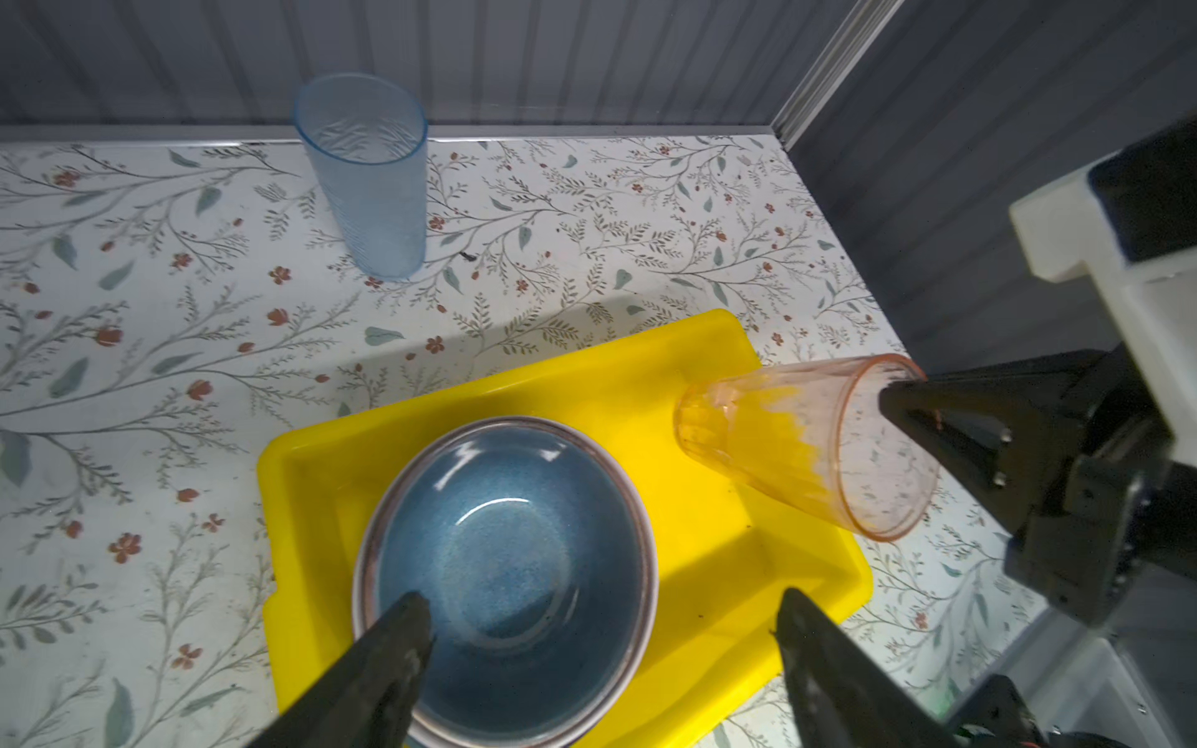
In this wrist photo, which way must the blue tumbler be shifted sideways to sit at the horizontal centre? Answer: right
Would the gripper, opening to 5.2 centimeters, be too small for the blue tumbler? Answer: yes
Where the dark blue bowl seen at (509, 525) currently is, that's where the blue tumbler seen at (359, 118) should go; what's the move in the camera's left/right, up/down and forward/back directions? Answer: right 12.7 centimeters, down 27.6 centimeters, back 5.3 centimeters
